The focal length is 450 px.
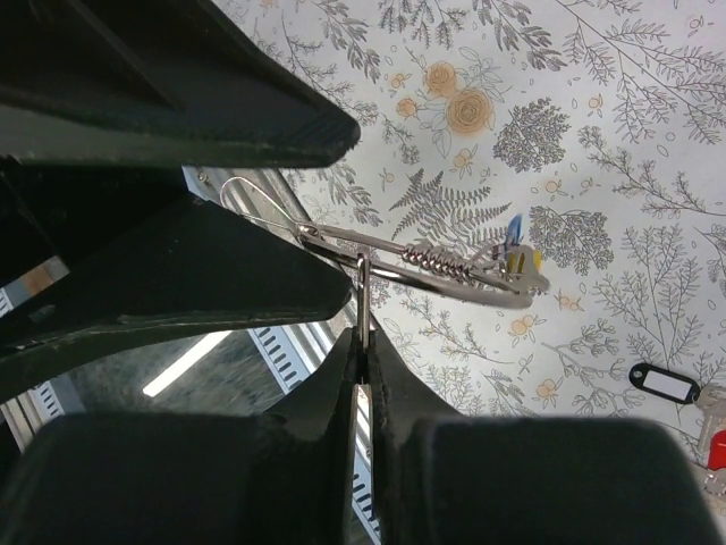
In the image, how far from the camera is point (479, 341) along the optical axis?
1.308 ft

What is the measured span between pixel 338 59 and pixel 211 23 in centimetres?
36.9

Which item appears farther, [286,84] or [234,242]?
[234,242]

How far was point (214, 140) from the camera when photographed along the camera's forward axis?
0.082m

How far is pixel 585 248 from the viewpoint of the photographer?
1.188ft

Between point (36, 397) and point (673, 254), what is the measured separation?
78.4cm

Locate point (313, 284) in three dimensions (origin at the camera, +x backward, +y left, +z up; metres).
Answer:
(-0.141, 0.017, -0.002)

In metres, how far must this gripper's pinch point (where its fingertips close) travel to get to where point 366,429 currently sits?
0.046

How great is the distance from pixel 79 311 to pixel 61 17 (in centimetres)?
7.8

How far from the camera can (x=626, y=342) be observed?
1.165 feet

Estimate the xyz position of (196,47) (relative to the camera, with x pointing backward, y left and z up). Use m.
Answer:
(-0.097, 0.038, 0.051)

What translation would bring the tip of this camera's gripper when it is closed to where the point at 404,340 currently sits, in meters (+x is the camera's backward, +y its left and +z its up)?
(-0.275, -0.036, -0.041)

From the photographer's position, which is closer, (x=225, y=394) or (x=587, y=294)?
(x=587, y=294)

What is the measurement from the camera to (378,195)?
0.426 m

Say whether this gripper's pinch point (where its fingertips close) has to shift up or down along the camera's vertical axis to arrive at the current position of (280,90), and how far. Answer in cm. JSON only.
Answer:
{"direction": "up", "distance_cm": 5.7}

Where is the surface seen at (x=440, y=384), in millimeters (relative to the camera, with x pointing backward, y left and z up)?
(-414, -69, -99)

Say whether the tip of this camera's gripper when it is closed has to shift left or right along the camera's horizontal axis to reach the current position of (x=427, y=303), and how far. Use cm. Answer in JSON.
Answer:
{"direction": "right", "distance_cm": 5.7}

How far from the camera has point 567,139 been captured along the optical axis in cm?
36.3

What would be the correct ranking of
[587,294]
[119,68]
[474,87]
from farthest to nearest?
[474,87] > [587,294] > [119,68]

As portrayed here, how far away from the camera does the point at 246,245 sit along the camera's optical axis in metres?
0.150

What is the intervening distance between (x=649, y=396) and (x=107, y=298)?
38.5 cm

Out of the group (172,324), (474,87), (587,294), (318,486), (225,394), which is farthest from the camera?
(225,394)

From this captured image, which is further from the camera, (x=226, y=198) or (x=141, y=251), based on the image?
(x=226, y=198)

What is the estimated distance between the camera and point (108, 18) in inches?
3.65

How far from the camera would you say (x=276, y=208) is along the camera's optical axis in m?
0.467

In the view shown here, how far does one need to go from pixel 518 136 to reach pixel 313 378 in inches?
13.54

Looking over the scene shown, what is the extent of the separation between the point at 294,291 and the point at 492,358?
29.7cm
